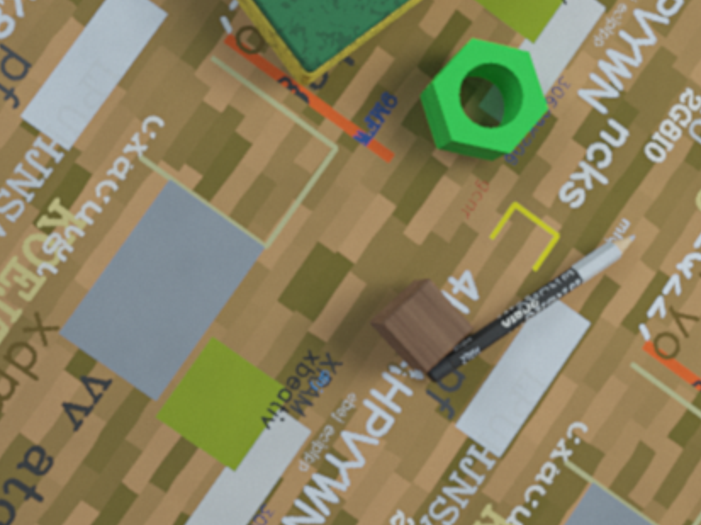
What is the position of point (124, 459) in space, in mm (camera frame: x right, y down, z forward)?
(-85, 74, 327)

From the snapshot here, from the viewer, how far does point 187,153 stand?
0.336 meters

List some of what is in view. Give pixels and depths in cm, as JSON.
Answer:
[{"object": "pencil", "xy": [528, 308], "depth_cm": 34.9}, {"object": "nut", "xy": [513, 92], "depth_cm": 34.7}, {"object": "block", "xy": [421, 325], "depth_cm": 32.4}]

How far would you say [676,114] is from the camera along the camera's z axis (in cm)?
37.1

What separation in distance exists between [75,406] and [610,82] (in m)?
0.244

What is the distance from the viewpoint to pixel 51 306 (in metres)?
0.325

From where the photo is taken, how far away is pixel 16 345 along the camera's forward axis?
322mm

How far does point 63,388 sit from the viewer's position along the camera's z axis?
0.325 metres

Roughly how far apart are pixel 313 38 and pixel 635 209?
0.147 meters

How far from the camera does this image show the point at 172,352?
1.090 ft

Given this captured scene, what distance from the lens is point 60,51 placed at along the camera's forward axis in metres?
0.330

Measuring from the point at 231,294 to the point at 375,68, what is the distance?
0.341 feet

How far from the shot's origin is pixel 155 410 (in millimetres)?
330

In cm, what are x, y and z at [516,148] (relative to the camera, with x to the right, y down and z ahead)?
(6.5, -4.5, 35.9)
